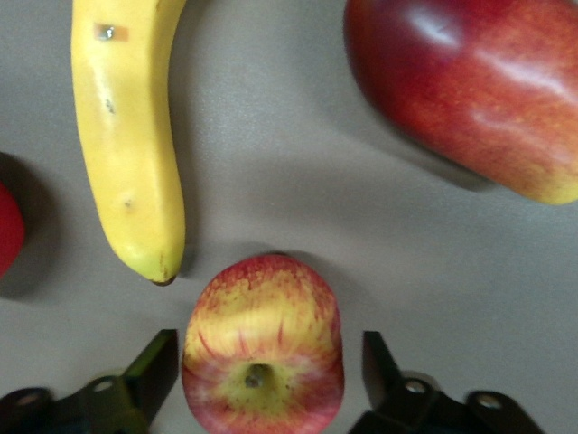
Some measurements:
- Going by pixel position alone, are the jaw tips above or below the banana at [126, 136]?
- Below.
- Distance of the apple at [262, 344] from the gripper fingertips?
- Approximately 4.8 cm.
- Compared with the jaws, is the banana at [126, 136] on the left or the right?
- Left.
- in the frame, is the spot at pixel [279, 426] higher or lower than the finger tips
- Lower.
